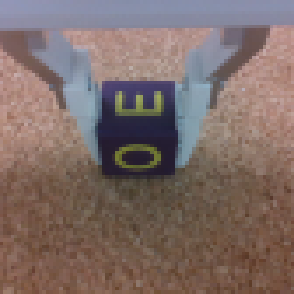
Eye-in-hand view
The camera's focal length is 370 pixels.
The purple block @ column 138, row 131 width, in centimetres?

3.3 cm

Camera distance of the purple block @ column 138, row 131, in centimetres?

16.5 cm

